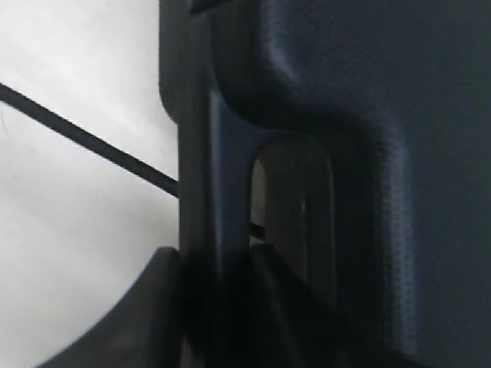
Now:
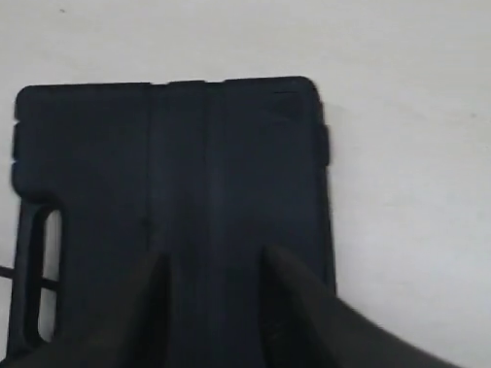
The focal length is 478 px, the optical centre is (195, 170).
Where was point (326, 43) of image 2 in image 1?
out of view
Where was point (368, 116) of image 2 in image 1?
out of view
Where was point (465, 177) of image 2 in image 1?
out of view
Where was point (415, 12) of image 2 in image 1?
out of view
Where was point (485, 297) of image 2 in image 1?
out of view
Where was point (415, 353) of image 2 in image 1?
on the gripper
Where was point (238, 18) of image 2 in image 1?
out of view
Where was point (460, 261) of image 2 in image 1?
out of view
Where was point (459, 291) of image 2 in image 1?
out of view
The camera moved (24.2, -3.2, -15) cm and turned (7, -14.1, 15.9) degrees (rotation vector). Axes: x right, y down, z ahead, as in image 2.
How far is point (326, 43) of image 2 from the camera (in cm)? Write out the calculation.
Match in image 1: out of view, so can't triangulate
Depth by eye ≈ 36.1 cm
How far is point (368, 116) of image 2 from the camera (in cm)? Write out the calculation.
Match in image 1: out of view, so can't triangulate
Depth by eye ≈ 34.7 cm
